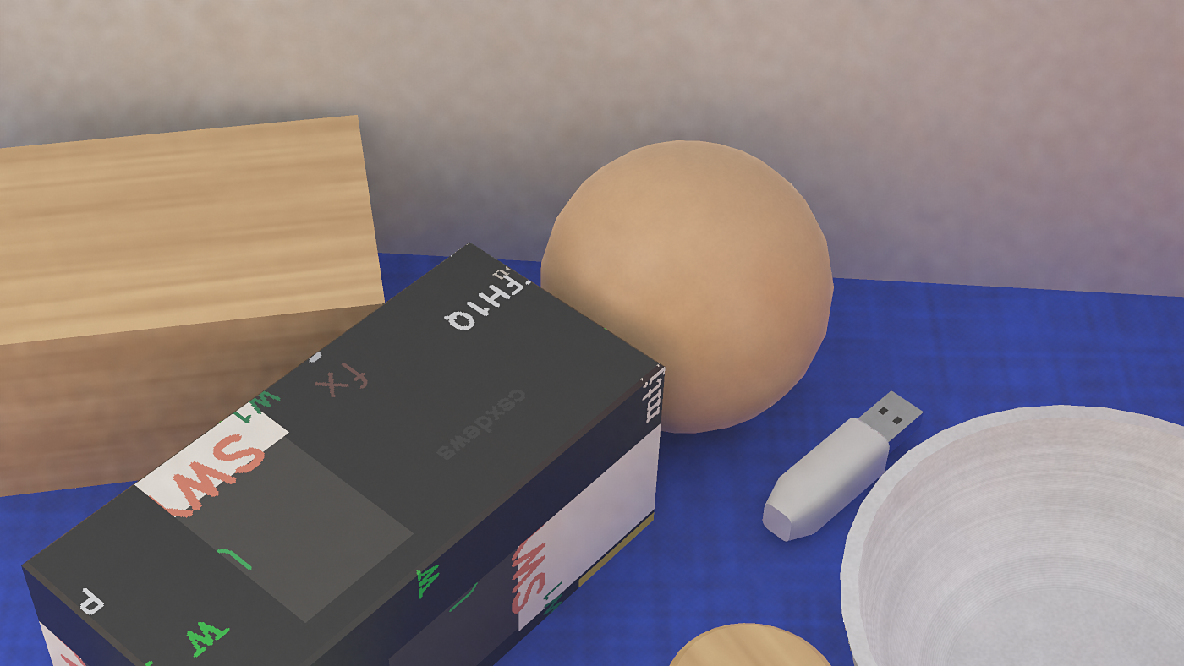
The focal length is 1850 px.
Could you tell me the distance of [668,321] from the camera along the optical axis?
33.2 centimetres

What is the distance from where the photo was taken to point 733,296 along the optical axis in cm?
33.2

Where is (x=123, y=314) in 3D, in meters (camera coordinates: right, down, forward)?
(-0.084, -0.003, 0.333)

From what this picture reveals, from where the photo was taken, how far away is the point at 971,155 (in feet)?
1.235

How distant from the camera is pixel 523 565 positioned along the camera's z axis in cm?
31.8

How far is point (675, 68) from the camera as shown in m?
0.365

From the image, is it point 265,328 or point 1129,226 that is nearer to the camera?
point 265,328

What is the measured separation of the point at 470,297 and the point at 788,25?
83mm

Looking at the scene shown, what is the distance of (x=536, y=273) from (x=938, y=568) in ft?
0.377

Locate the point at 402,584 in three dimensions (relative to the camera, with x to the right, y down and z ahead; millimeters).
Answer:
(-30, 39, 288)

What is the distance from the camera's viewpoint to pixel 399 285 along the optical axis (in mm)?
398

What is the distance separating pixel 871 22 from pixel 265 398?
136 mm

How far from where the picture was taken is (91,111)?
381 mm

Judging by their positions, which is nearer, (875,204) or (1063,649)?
(1063,649)

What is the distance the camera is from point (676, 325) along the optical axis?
33.2 centimetres

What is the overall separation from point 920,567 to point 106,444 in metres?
0.153

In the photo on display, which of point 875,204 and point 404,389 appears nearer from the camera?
point 404,389
